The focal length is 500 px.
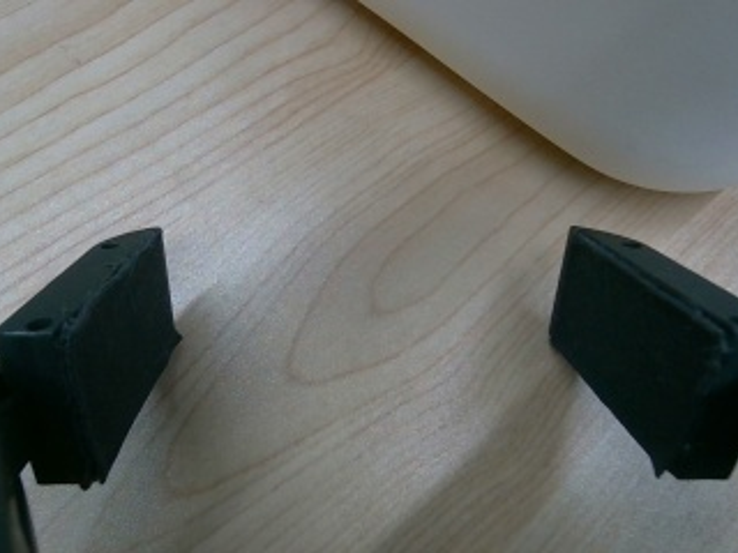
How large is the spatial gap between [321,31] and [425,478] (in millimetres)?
121

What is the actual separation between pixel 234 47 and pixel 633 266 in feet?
0.381

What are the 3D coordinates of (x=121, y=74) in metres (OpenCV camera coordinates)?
(-0.067, -0.055, 0.130)

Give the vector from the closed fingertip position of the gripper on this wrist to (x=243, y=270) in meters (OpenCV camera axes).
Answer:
(-0.025, 0.003, 0.004)

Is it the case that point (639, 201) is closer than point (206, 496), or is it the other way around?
point (206, 496)

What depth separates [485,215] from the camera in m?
0.124

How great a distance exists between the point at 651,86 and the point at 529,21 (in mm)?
28

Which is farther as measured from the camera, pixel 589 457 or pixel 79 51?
pixel 79 51

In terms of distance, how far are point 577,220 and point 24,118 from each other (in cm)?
14.2

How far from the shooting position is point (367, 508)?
0.313ft

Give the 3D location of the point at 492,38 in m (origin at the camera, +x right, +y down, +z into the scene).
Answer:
(0.027, -0.054, 0.114)

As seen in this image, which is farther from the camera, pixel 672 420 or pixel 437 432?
pixel 437 432

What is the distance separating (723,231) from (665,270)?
70mm

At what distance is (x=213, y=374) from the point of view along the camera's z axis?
0.335 ft

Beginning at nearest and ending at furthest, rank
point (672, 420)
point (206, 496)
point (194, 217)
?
1. point (672, 420)
2. point (206, 496)
3. point (194, 217)

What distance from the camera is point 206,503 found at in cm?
9.3

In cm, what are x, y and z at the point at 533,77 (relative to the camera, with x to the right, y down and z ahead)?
(3.6, -4.4, 11.4)

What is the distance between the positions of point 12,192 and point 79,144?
20mm

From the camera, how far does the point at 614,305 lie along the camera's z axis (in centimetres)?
8.0

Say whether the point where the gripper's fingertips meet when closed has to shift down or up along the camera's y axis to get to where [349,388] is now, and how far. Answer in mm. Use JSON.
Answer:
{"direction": "down", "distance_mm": 28}

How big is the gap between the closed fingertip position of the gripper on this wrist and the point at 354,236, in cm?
1.2

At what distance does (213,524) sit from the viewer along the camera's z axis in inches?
3.59

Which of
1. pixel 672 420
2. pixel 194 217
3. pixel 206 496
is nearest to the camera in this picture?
pixel 672 420

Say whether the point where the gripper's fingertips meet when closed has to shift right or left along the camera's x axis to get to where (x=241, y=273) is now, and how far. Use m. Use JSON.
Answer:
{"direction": "left", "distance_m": 0.026}

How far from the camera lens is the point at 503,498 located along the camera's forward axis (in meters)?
0.099

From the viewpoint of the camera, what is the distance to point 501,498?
9.9cm

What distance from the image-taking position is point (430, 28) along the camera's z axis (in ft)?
0.413
